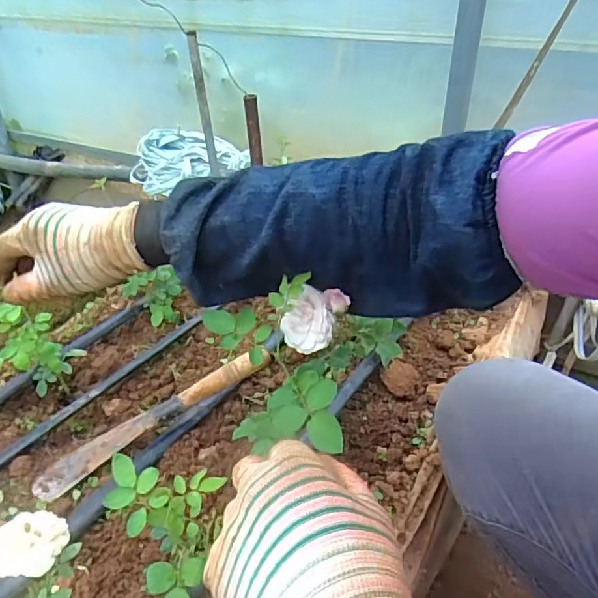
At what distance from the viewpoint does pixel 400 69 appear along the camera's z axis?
922 millimetres

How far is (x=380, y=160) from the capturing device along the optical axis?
37.4 centimetres

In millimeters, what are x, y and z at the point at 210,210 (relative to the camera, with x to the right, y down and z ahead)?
(-69, -68, 405)

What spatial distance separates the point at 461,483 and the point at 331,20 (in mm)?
784

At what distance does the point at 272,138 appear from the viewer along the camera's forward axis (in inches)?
40.09

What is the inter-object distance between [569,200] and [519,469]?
29.6cm

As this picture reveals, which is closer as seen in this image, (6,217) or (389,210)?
(389,210)

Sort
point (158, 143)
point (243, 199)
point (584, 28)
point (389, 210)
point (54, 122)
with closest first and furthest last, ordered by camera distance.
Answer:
point (389, 210) → point (243, 199) → point (584, 28) → point (158, 143) → point (54, 122)

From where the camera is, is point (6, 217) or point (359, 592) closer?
point (359, 592)

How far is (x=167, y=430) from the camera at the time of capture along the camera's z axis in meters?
0.59

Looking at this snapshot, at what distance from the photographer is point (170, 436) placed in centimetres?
58.0

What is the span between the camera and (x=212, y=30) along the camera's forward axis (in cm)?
104.6

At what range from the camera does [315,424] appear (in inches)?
16.42

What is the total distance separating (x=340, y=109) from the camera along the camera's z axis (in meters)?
1.02

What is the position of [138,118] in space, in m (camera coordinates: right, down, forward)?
(-0.420, -0.471, 1.371)

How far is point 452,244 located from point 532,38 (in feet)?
2.23

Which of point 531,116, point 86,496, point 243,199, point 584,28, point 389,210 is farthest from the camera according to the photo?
point 531,116

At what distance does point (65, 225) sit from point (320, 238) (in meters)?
0.21

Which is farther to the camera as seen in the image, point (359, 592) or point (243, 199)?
point (243, 199)

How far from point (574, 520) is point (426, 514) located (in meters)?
0.16

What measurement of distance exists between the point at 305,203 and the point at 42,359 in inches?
16.74

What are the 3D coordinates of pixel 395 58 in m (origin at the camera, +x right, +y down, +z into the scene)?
(0.166, -0.416, 0.908)

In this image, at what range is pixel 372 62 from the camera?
0.93m
